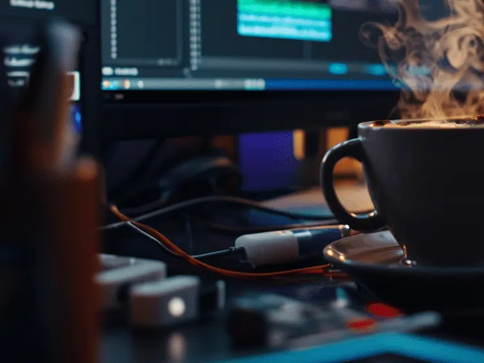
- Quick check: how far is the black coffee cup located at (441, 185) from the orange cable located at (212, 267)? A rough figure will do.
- Estimated: 18 cm.
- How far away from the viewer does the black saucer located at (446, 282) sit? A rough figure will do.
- It's roughly 57 cm from the lens.
